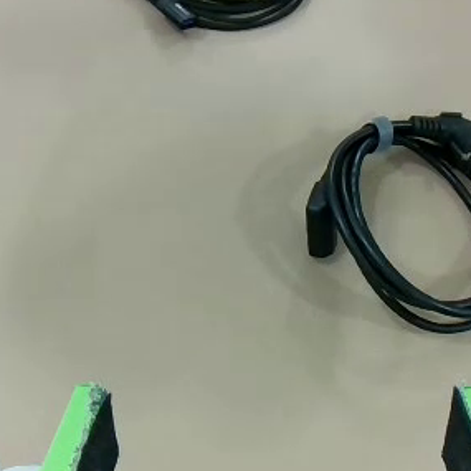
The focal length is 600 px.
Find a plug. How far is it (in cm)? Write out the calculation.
Pixel: (319, 225)
Edges: (321, 179), (321, 256)
Span in the image = 256 - 179 = 77 px
Actual span ≈ 4.8 cm
Distance = focal length × actual span / span in the image = 600 × 4.8 / 77 = 37.4 cm
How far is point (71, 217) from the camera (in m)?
0.364
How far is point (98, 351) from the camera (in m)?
0.337
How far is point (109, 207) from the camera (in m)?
0.368
